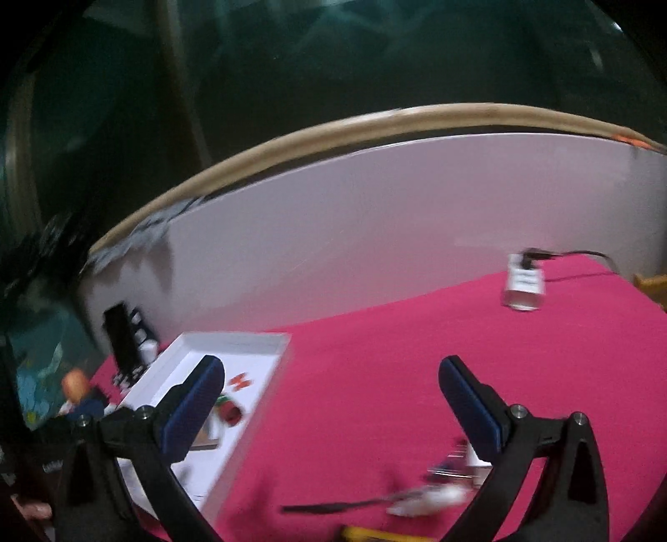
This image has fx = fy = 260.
So how far is the surface at (149,342) from the surface at (282,345)? Tell me briefly. Close to 31.3 cm.
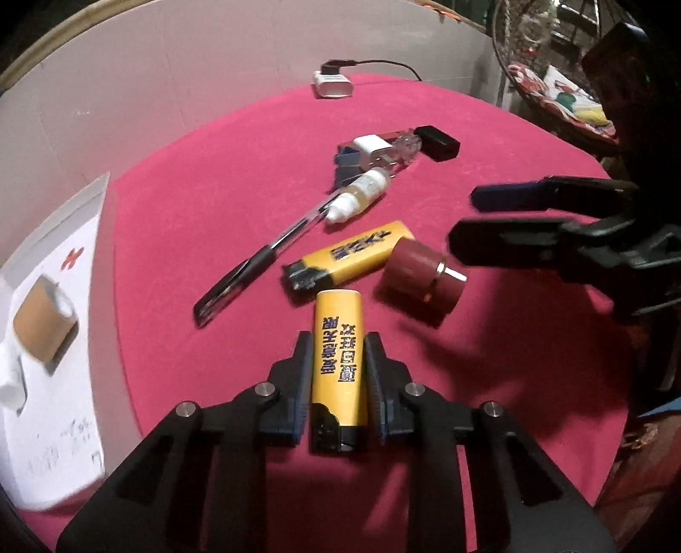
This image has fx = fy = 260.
So how far is the surface at (269,84) from the surface at (544,288)? Tell me briefly. Close to 49.0 cm.
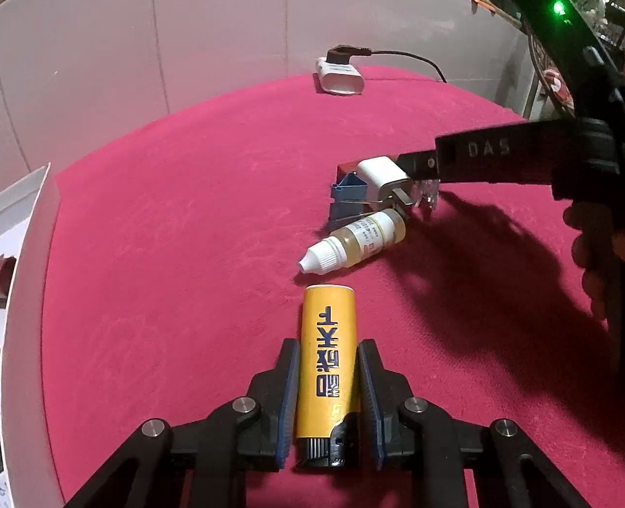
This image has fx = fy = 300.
So how far is the surface at (388,498) from the surface at (524,427)? Tell me briefly. Close to 7.2 cm.
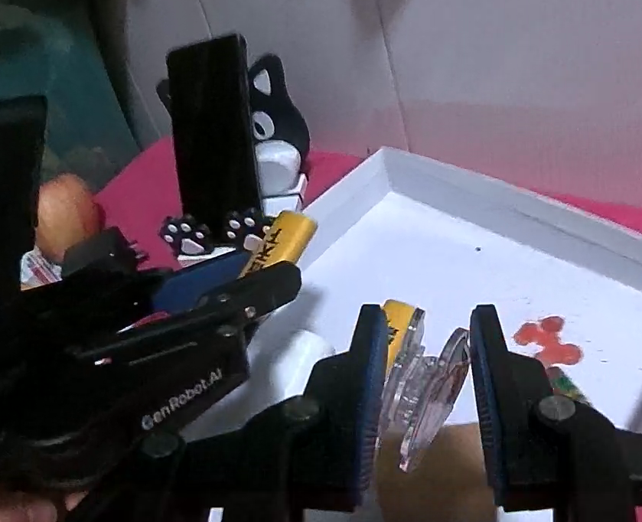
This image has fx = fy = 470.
So how far is the surface at (401,213) from the surface at (558,306)? Tell me briefly. Close to 14.1 cm.
